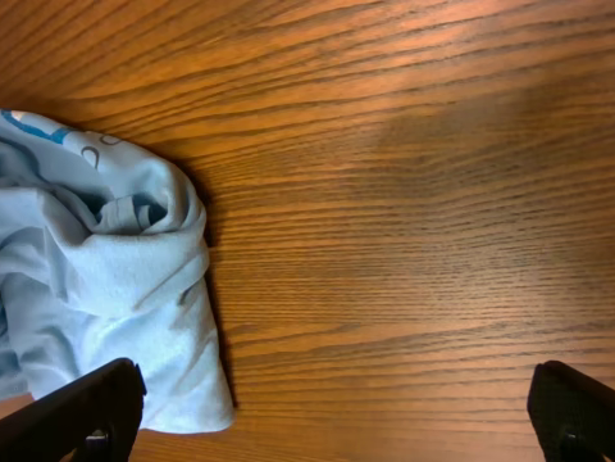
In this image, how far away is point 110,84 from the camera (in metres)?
0.24

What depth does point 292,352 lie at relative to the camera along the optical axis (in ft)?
0.89

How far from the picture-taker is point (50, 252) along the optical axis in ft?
0.83

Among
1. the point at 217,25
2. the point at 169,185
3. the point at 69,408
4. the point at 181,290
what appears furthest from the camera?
the point at 181,290

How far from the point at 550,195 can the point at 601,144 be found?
0.088 ft

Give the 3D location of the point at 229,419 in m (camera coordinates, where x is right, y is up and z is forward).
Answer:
(-0.056, -0.137, 0.308)

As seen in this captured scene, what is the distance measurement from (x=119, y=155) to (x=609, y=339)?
0.27 meters

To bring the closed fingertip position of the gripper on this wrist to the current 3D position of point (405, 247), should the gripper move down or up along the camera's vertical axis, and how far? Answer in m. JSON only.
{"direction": "up", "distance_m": 0.026}

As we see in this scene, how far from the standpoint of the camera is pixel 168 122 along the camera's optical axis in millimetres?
232

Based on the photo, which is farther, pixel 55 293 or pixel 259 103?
pixel 55 293

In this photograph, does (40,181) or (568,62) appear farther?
(40,181)

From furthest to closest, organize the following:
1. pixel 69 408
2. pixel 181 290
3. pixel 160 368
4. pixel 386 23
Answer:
1. pixel 160 368
2. pixel 181 290
3. pixel 386 23
4. pixel 69 408

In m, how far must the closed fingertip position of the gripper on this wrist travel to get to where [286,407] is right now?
0.22

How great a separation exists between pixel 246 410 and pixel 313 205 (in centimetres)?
18.6

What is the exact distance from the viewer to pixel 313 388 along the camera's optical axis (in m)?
0.28

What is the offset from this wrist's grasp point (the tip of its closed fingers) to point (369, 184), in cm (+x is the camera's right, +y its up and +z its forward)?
(2.4, 5.7, 10.4)

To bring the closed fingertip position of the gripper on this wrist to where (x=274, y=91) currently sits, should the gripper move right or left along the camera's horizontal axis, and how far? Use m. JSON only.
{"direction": "left", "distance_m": 0.022}

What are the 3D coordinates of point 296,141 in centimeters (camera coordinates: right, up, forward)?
(-0.5, 4.4, 20.6)

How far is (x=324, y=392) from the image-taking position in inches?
10.79

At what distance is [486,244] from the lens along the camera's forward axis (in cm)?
18.8

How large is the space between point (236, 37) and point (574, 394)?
190mm

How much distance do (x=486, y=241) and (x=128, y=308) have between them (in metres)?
0.20

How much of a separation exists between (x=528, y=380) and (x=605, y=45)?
16.0cm

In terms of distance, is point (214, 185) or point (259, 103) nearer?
point (259, 103)

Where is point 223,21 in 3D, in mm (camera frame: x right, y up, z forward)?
(-39, 97, 194)

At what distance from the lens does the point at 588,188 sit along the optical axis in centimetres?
16.0

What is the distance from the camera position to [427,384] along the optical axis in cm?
23.7
